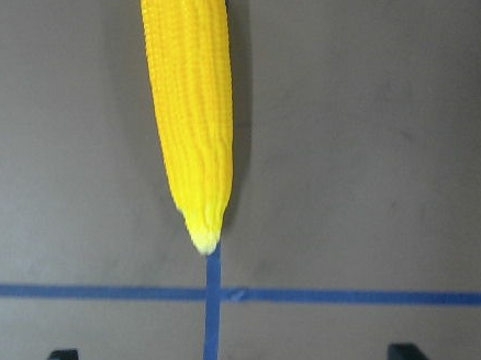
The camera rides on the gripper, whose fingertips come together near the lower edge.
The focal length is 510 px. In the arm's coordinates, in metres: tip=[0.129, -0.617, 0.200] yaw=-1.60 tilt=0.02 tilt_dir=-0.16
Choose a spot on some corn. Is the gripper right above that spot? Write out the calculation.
Corn: pixel (183, 9)
Spot straight below the gripper: (212, 242)
Offset right in the picture ≈ -0.015 m
Offset up in the picture ≈ 0.141 m
Picture right, in the arm's axes = (cos(yaw), sin(yaw)) = (cos(-1.60), sin(-1.60)) = (-0.029, -1.000)
Picture up, in the arm's axes = (-sin(yaw), cos(yaw)) = (1.000, -0.029)
Move = offset right * picture right + offset up * picture up = -0.015 * (-0.029, -1.000) + 0.141 * (1.000, -0.029) = (0.141, 0.011) m
Goal = tip + move = (0.129, -0.617) + (0.141, 0.011) = (0.270, -0.606) m
Distance to move = sqrt(0.141^2 + 0.011^2) = 0.141 m
Lined up (within 0.02 m)? 0.141 >= 0.02, so no
